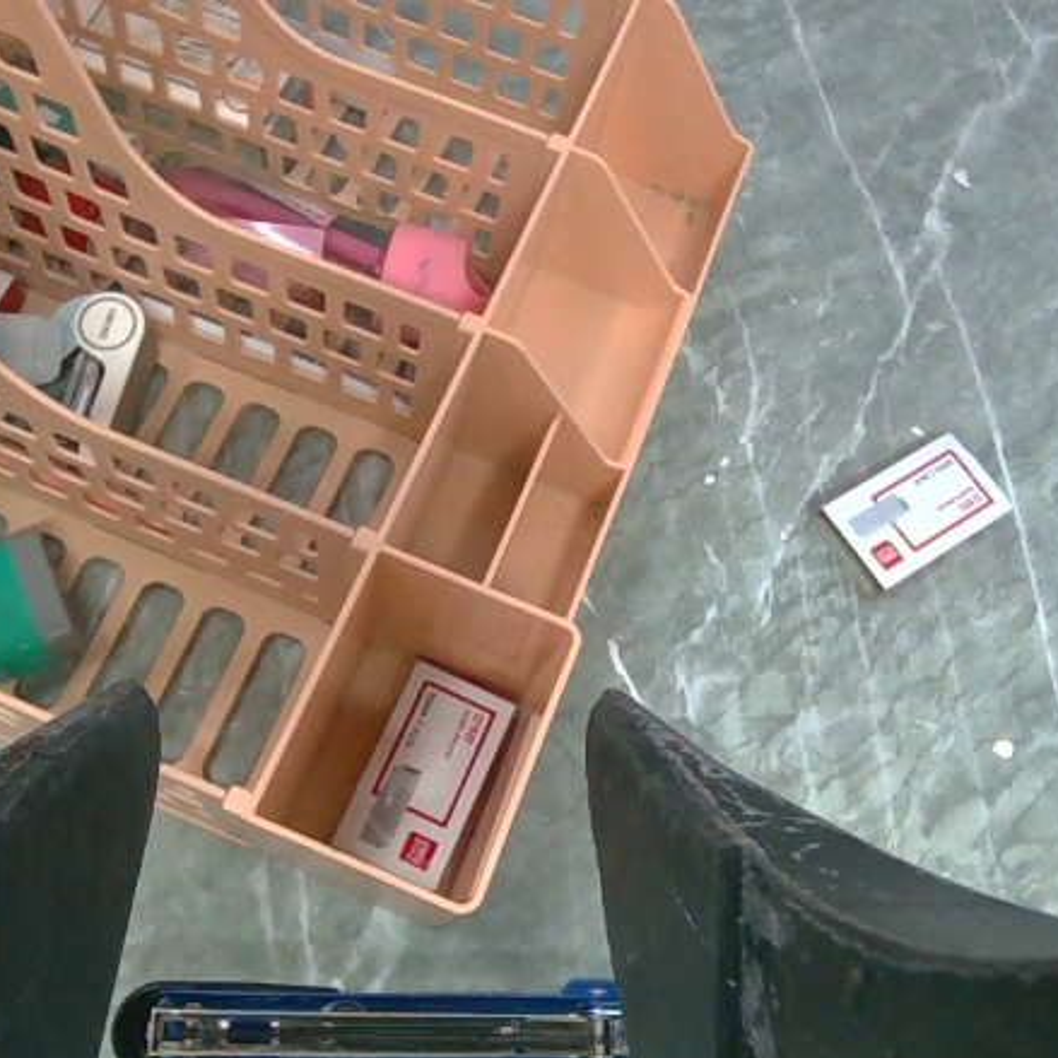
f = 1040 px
the organiser at <283, 560> range from camera - 338 millimeters.
required jaw opening for the white-and-red box at <929, 500> - 40 millimeters.
